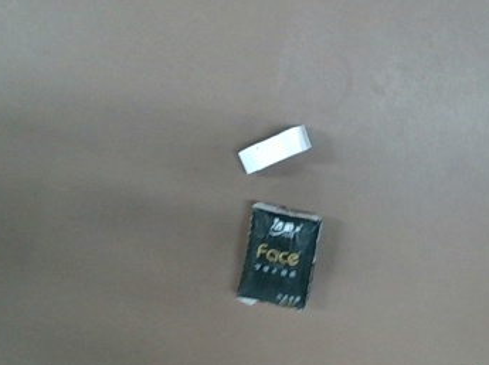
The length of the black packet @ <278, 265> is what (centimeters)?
7.2 cm
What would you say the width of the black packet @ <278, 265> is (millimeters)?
50 mm
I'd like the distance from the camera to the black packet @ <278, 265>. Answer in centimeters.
41.2 cm
